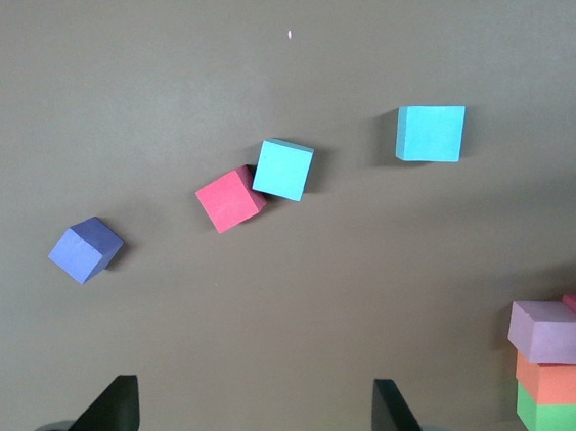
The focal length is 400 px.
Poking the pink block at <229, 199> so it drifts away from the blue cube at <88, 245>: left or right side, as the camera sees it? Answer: Left
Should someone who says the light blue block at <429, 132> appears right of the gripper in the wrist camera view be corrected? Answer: No
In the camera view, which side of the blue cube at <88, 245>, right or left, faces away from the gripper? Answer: Left
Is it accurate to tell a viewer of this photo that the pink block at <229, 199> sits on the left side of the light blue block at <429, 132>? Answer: Yes
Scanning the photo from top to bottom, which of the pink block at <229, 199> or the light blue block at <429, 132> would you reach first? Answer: The light blue block
